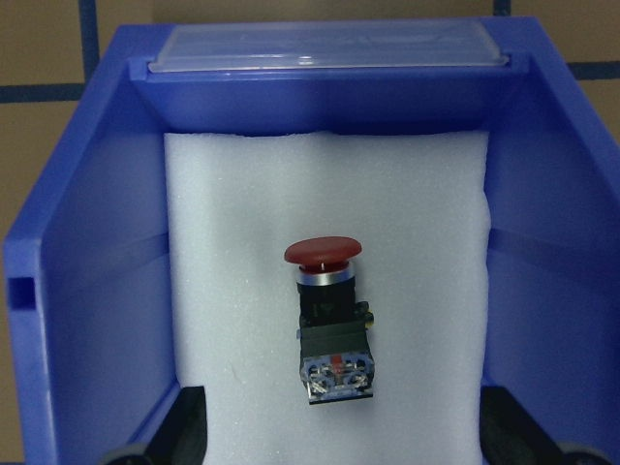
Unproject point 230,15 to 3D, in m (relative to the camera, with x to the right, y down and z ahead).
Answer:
(-0.047, -0.126, 0.258)

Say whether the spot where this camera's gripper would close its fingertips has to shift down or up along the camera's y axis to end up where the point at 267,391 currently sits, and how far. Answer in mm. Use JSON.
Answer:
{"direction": "down", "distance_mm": 32}

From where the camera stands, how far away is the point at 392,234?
0.243 metres

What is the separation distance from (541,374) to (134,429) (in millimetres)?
180

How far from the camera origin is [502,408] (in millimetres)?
130

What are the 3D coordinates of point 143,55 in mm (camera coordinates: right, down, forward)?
(-74, -79, 198)

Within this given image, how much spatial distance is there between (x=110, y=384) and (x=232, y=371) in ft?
0.272

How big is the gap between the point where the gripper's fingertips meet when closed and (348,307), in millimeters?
63

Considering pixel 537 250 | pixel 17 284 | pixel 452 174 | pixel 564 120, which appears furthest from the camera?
pixel 452 174

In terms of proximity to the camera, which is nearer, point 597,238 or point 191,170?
point 597,238

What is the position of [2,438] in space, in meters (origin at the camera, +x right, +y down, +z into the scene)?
(-0.199, 0.131, 0.287)

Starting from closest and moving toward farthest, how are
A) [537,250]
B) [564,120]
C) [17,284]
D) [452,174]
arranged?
1. [17,284]
2. [564,120]
3. [537,250]
4. [452,174]

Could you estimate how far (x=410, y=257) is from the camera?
0.801 feet

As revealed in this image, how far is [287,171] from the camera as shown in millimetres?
239

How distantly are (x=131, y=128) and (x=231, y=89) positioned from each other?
0.047 metres

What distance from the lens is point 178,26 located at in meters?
0.214

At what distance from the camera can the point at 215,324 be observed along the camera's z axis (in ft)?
0.818

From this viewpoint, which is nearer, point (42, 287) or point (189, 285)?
point (42, 287)

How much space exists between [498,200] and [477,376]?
0.100 meters

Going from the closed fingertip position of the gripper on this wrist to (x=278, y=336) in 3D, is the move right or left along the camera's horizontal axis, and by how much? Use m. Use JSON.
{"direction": "left", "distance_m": 0.031}

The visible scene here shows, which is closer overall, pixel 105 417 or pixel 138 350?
pixel 105 417

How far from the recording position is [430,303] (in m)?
0.247

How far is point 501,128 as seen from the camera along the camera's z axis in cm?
22.2

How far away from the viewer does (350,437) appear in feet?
0.842

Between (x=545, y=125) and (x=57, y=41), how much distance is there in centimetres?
26.3

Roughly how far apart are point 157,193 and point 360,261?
112 millimetres

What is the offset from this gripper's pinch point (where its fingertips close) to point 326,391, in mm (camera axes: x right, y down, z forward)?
(-5, 21, 62)
